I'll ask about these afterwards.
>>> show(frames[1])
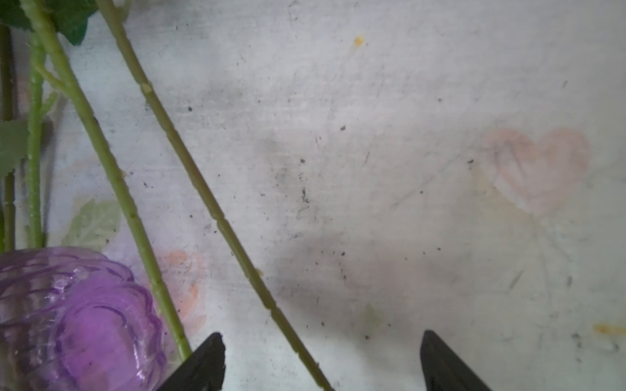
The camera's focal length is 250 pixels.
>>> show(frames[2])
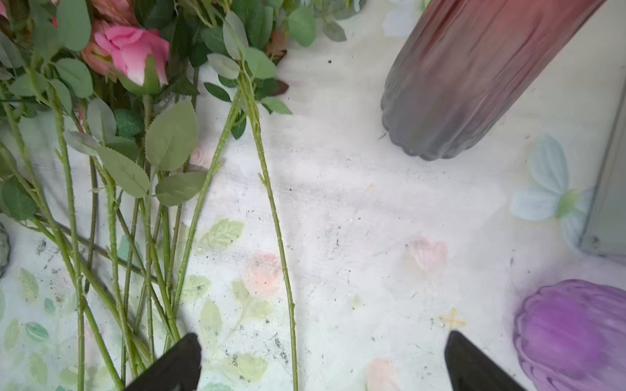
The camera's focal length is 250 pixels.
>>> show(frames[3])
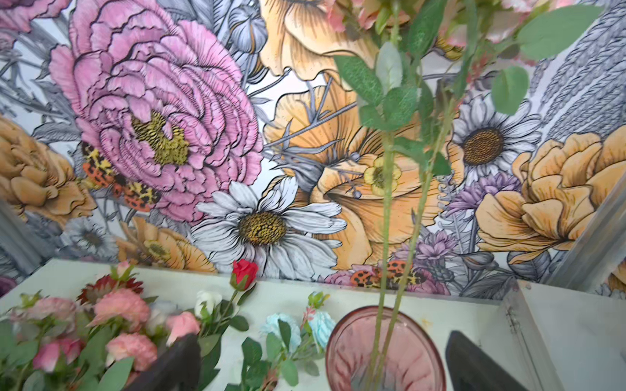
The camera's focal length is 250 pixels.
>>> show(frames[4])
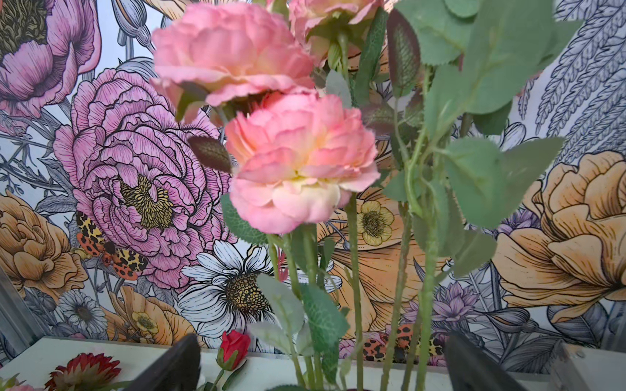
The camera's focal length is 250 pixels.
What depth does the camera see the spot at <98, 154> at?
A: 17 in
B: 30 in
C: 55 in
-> A
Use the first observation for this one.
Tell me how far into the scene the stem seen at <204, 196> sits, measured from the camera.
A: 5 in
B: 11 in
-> A
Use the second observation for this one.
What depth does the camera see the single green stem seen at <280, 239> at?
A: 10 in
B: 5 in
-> A
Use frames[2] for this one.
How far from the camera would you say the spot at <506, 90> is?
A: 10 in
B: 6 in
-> B
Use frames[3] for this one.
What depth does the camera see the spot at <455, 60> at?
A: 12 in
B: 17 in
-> A
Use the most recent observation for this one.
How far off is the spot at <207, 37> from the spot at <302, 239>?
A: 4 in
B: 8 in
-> A
